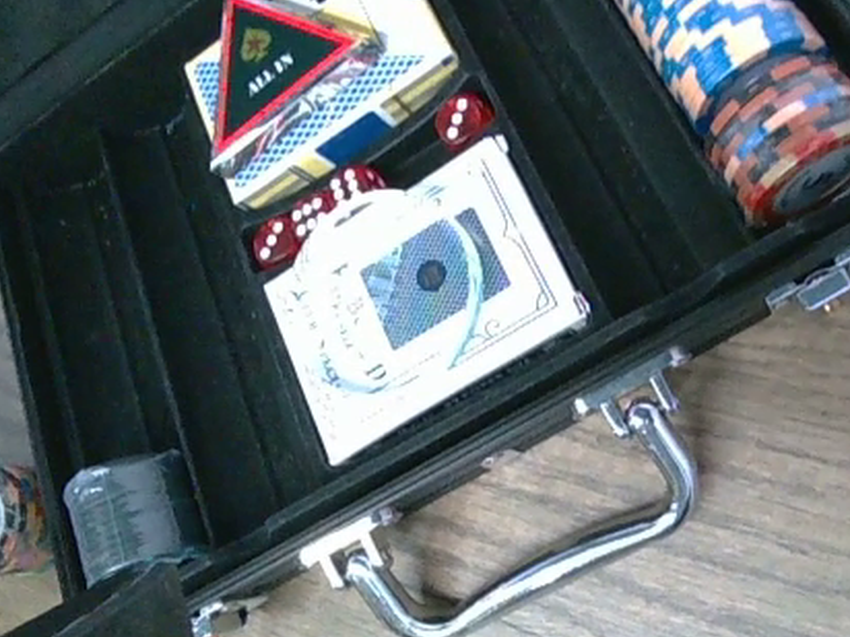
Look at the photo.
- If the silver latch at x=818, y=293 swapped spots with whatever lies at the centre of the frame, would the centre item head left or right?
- Right
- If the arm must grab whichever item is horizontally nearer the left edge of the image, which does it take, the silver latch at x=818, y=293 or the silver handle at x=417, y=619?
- The silver handle
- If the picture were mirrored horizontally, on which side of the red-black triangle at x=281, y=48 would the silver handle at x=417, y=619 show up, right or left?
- Left
